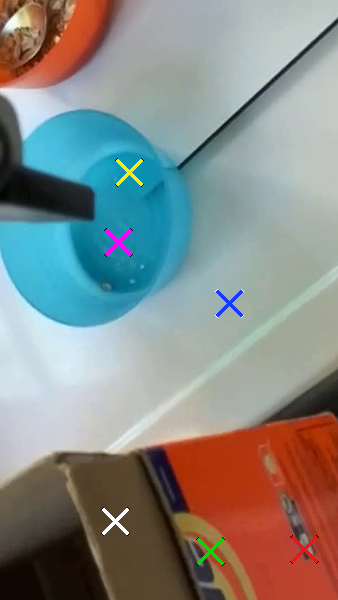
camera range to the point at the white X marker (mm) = 203
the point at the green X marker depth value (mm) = 230
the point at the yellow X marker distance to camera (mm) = 444
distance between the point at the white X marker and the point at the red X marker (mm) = 111
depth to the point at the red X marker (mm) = 285
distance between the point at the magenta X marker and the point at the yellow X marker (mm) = 43
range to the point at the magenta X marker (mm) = 452
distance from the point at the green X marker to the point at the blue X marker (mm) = 202
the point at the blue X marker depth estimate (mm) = 416
